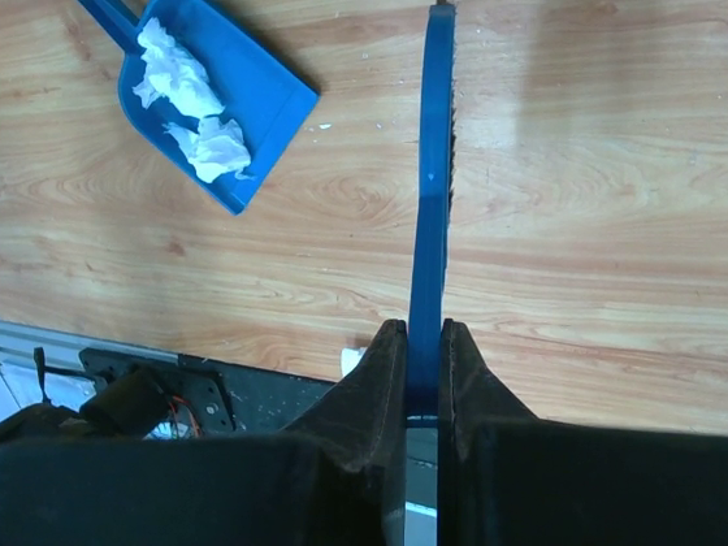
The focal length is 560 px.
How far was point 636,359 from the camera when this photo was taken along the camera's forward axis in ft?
1.059

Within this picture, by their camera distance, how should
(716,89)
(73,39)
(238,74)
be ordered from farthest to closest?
(73,39), (238,74), (716,89)

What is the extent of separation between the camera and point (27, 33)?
1.453 feet

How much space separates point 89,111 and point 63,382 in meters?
0.381

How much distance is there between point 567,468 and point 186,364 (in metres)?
0.560

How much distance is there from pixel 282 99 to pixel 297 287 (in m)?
0.145

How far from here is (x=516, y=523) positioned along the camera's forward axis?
30 mm

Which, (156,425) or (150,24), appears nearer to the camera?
(150,24)

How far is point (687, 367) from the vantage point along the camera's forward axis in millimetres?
309

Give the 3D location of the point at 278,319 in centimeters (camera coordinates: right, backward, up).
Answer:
(-6.7, -46.4, -3.7)

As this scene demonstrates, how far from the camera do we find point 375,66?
317 millimetres

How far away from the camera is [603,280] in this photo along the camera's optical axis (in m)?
0.309

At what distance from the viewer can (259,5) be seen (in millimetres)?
335

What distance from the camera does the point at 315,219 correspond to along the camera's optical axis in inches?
15.50

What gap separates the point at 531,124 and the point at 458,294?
0.123 metres

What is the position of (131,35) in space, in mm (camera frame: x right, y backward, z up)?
(-145, -363, 150)

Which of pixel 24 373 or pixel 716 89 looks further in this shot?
pixel 24 373

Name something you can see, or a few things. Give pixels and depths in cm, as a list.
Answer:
- thin flat blue plastic brush (436,148): 13.7 cm
